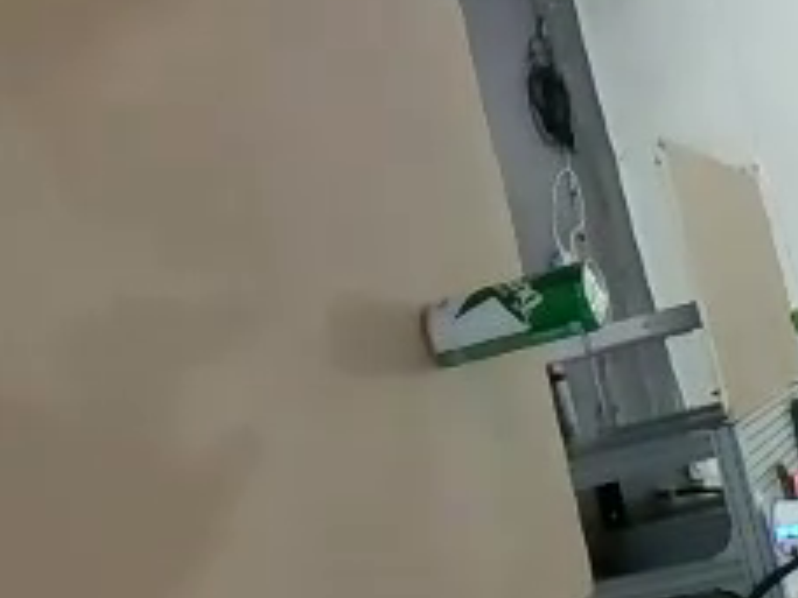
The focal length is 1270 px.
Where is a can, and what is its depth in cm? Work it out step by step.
Location: (561, 302)
Opposite edges: (429, 336), (605, 291)
Size in pixels = √((605 - 429)² + (336 - 291)²) = 182 px
Real size ≈ 13.8 cm
Depth = focal length · real size / size in pixels = 1270 · 13.8 / 182 = 96.3 cm
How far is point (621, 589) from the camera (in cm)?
277.4
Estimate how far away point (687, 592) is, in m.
2.720
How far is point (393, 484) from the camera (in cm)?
84.2
